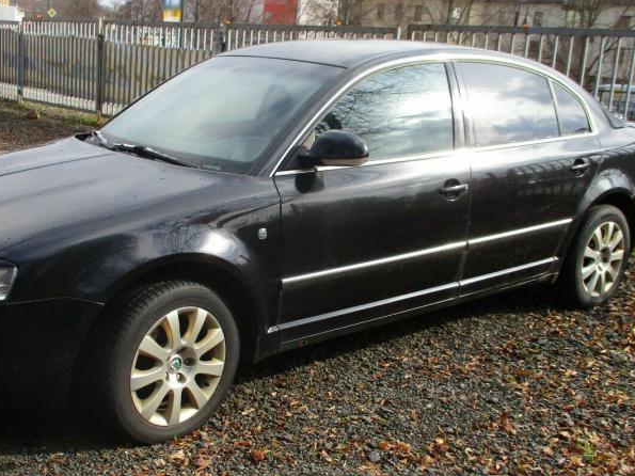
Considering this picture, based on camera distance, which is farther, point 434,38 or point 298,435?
point 434,38

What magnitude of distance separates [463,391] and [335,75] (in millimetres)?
1778

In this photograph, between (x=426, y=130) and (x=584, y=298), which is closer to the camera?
(x=426, y=130)

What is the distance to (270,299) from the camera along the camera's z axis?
3.74 metres

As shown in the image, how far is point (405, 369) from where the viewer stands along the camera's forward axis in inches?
175

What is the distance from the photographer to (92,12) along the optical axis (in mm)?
77636

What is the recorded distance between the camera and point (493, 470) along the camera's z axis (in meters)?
3.46

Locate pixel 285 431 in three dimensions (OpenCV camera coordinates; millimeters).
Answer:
(-148, 891, 3691)

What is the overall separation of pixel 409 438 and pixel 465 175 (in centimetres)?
158

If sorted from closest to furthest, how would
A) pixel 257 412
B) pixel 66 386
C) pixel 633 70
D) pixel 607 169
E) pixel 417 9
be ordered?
1. pixel 66 386
2. pixel 257 412
3. pixel 607 169
4. pixel 633 70
5. pixel 417 9

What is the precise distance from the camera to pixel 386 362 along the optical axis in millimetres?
4537

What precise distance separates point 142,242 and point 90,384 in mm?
610

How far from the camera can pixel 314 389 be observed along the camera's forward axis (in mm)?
4149

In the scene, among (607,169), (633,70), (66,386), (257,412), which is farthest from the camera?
(633,70)

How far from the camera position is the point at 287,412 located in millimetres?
3878

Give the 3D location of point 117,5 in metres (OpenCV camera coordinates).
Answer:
(-15.01, -17.45, 60.26)

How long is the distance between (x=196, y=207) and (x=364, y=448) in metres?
1.30

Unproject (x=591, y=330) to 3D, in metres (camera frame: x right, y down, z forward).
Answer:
(1.78, 0.60, 5.29)

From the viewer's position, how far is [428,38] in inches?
392

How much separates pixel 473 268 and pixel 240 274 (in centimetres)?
169

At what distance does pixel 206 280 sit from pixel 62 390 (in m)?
0.77

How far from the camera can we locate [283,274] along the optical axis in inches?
149
